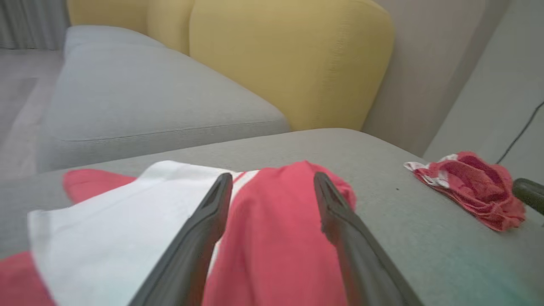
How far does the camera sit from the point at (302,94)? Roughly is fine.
around 63 cm
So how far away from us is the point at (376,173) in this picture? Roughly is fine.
around 33 cm
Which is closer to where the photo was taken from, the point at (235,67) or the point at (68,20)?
the point at (235,67)
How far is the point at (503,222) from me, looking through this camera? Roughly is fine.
around 26 cm
